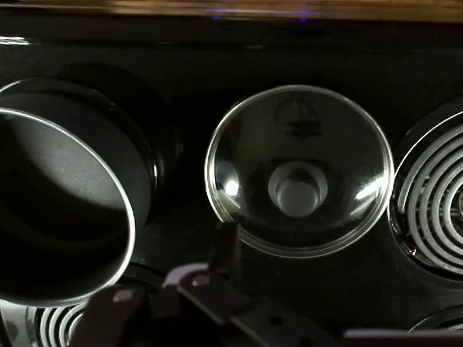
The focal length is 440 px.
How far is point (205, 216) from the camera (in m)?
0.483
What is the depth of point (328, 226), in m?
0.478
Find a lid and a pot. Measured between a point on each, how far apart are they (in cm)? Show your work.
Lid: at (300, 143), depth ≈ 44.1 cm
Pot: at (20, 214), depth ≈ 46.1 cm
Offset in the image plane ≈ 30.3 cm
Depth offset = 46.1 - 44.1 = 2.0 cm
Straight-line distance = sqrt(offset in the image plane^2 + depth offset^2) = sqrt(30.3^2 + 2.0^2) = 30.4 cm
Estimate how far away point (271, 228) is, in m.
0.487
